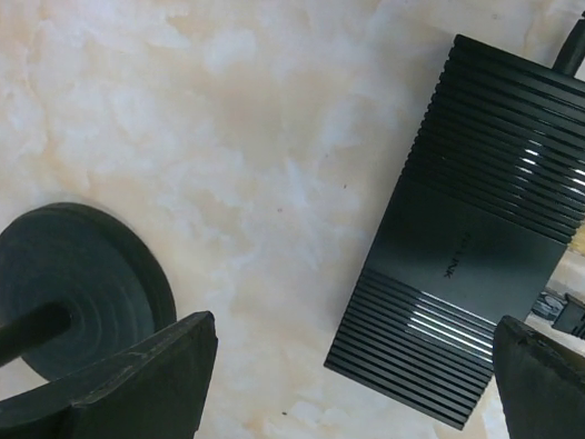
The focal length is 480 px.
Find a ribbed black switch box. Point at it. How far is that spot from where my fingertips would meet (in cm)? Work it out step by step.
Where the fingertips would meet: at (349, 329), depth ≈ 14.9 cm
Ribbed black switch box: at (526, 132), depth ≈ 15.9 cm
Forward = object depth − fingertip depth = 15.9 − 14.9 = 1.0 cm
Right of the fingertips ≈ 5.9 cm
Down from the fingertips ≈ -6.4 cm
Distance = √(forward² + right² + down²) = √(1.0² + 5.9² + (-6.4)²) = 8.8 cm
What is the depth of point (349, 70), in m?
0.193
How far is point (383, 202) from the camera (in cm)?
20.7
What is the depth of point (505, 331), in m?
0.136
